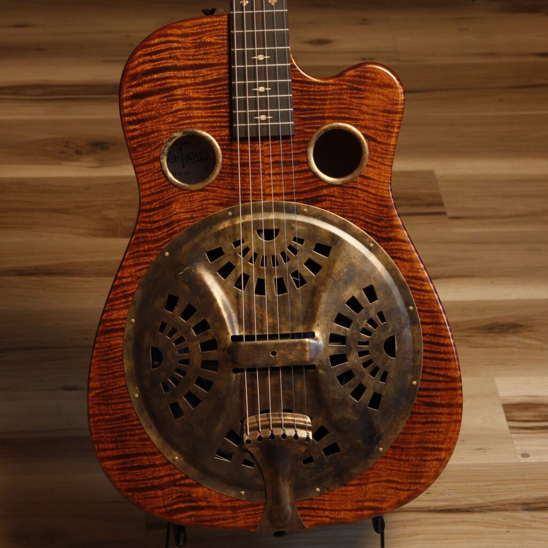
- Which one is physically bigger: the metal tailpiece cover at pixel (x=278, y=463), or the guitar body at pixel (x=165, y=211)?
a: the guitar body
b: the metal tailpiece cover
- a
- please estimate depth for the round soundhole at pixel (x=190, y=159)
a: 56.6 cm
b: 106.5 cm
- b
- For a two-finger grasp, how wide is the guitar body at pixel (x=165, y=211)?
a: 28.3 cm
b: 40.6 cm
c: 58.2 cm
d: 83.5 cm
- a
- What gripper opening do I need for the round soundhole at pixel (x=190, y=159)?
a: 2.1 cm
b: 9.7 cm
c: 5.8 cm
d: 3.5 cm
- c
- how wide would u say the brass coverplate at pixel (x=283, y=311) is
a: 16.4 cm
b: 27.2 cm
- b
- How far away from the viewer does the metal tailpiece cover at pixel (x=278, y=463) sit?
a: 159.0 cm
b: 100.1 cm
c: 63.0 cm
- b
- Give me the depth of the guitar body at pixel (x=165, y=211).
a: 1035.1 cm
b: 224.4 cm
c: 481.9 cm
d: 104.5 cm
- d
